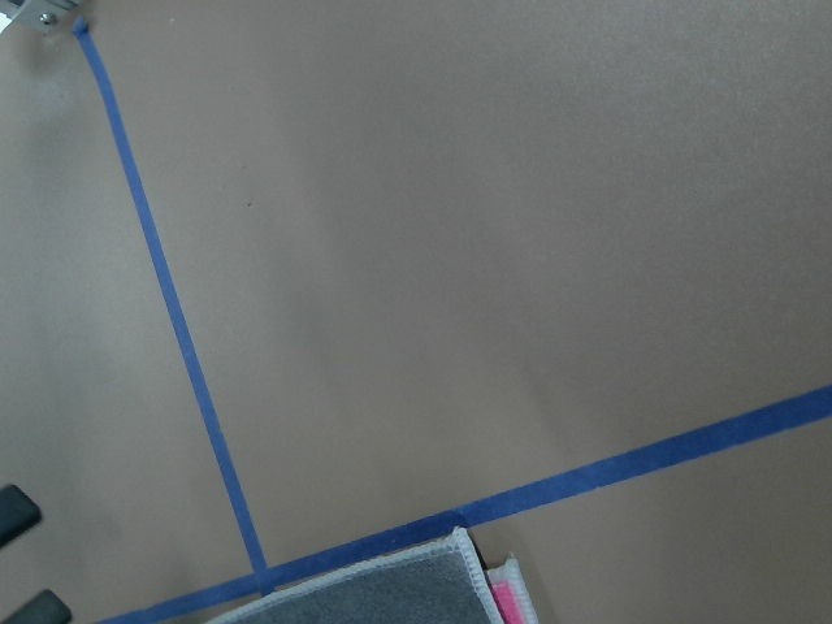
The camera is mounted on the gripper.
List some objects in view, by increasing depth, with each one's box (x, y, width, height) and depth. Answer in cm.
pink and white object: [488, 555, 50, 69], 25.5 cm
gray cloth: [211, 529, 292, 95], 26.1 cm

